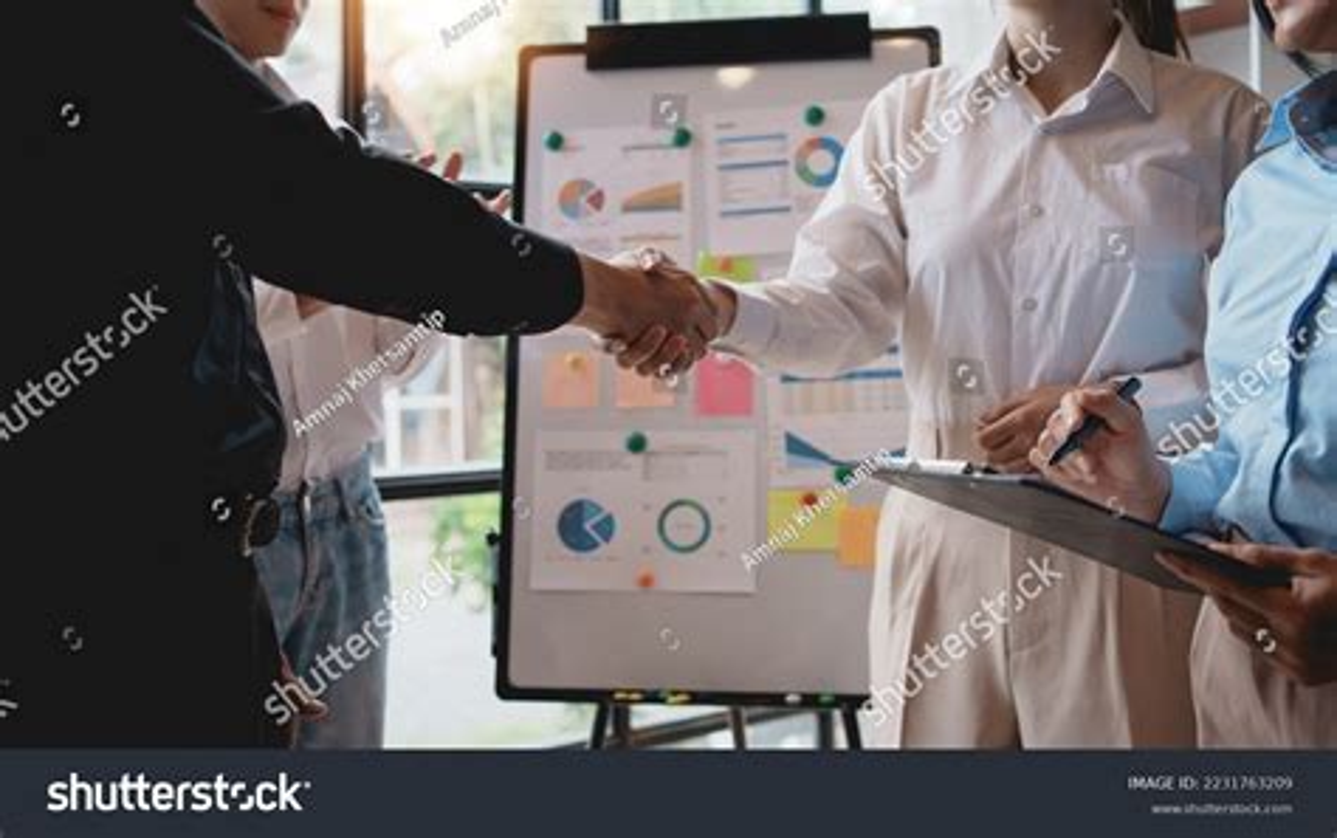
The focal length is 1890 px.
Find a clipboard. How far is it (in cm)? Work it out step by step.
Location: (1067, 520)
Edge pixels: (878, 469), (1287, 585)
Span in the image = √((1287 − 878)² + (585 − 469)²) = 425 px
Real span ≈ 28.2 cm
Distance from the camera = focal length × real span ÷ span in the image = 1890 × 28.2 ÷ 425 = 125.4 cm
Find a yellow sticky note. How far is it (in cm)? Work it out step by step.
Location: (805, 520)
Edge pixels: (768, 523), (839, 514)
Span in the image = √((839 − 768)² + (523 − 514)²) = 72 px
Real span ≈ 7.7 cm
Distance from the camera = focal length × real span ÷ span in the image = 1890 × 7.7 ÷ 72 = 202.1 cm
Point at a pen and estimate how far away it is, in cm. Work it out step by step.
Location: (1093, 424)
Edge pixels: (1050, 466), (1140, 379)
Span in the image = √((1140 − 1050)² + (466 − 379)²) = 125 px
Real span ≈ 9.1 cm
Distance from the camera = focal length × real span ÷ span in the image = 1890 × 9.1 ÷ 125 = 137.6 cm
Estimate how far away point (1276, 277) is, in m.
1.356
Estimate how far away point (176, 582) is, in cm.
126.6
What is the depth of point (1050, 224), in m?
1.539
